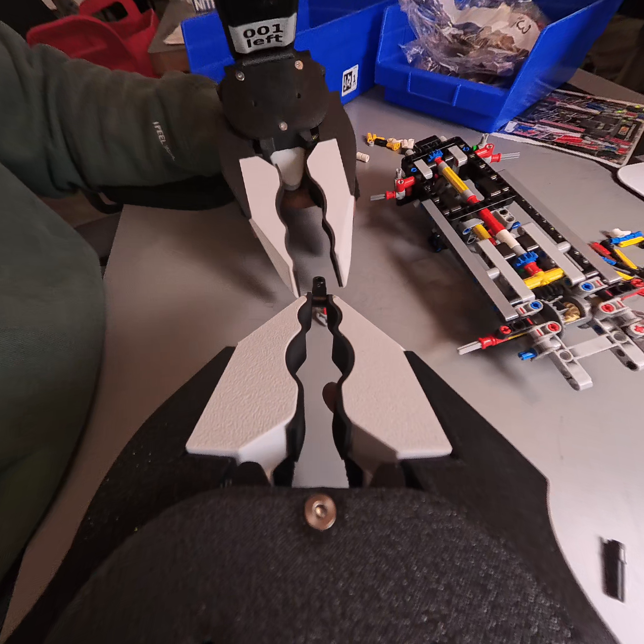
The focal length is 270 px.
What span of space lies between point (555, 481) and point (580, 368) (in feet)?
0.214

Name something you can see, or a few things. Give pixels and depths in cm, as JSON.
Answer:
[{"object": "small black connector", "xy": [319, 285], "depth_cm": 15.4}, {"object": "instruction booklet", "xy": [585, 125], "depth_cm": 36.6}, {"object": "small sub-assembly", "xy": [621, 243], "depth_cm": 24.2}]

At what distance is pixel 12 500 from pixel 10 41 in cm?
36.6

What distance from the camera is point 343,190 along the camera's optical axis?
0.627ft

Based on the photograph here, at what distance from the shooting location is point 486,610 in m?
0.039

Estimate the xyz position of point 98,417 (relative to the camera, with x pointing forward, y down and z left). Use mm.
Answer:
(185, 66, 153)

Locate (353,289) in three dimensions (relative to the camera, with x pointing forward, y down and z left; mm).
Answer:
(235, -28, -28)

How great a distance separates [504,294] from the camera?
0.187 metres

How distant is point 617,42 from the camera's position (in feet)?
5.846

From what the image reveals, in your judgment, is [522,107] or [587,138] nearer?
[587,138]

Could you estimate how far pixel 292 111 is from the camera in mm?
184

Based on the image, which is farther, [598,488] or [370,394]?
[598,488]

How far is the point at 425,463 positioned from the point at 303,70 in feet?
0.784

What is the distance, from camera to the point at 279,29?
0.518 feet

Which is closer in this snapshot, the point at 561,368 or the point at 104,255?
the point at 561,368

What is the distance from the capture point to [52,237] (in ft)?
0.741

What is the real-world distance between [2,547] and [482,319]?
0.322 metres

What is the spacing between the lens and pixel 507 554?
0.044 metres
